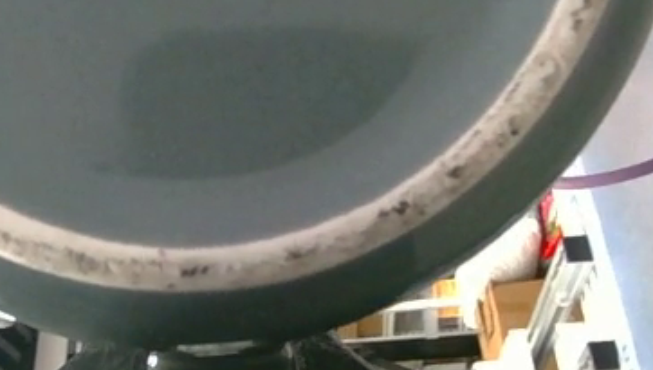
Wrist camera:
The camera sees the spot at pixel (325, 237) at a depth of 0.085 m.
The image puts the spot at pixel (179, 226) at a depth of 0.086 m.
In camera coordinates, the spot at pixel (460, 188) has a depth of 0.089 m.
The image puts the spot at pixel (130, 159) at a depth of 0.089 m.
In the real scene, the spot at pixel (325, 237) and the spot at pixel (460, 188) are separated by 0.016 m, point to point.
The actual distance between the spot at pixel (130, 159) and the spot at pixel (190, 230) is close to 0.012 m.
